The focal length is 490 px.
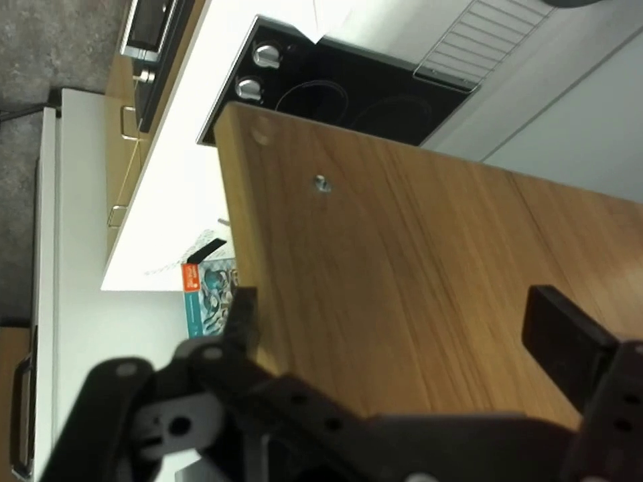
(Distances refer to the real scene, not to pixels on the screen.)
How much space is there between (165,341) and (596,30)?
133.5 cm

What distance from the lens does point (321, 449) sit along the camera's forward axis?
0.262 ft

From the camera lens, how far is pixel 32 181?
2356 millimetres

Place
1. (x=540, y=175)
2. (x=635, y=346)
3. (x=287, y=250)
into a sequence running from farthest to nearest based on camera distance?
(x=540, y=175) → (x=287, y=250) → (x=635, y=346)

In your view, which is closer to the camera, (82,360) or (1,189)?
(82,360)

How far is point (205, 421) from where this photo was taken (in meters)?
0.12

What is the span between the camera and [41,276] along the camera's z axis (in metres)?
1.51

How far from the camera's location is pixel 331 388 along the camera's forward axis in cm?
15.2

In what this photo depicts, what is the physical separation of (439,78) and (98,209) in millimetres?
1278

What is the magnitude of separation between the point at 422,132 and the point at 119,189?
886 millimetres

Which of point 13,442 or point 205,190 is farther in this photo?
point 13,442

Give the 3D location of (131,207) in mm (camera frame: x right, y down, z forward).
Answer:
(-447, -78, 1132)

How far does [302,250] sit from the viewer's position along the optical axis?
175mm

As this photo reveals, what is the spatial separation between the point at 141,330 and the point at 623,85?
1.36 m

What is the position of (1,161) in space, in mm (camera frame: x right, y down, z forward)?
(-1483, -371, 2192)

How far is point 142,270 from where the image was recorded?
140.2 centimetres

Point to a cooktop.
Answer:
(325, 94)

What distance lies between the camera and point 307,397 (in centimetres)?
9.3
